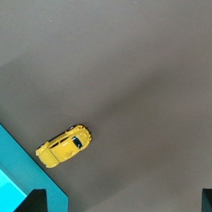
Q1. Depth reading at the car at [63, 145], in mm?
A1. 488 millimeters or so.

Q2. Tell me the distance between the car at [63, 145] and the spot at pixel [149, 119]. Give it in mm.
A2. approx 168 millimeters

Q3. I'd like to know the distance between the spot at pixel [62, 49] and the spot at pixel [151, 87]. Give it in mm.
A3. ~174 millimeters

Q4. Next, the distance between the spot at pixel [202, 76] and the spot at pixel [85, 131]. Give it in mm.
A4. It's about 244 millimeters.

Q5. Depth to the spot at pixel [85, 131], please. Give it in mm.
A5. I'd estimate 503 millimeters.

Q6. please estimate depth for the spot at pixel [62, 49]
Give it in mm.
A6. 462 millimeters or so.

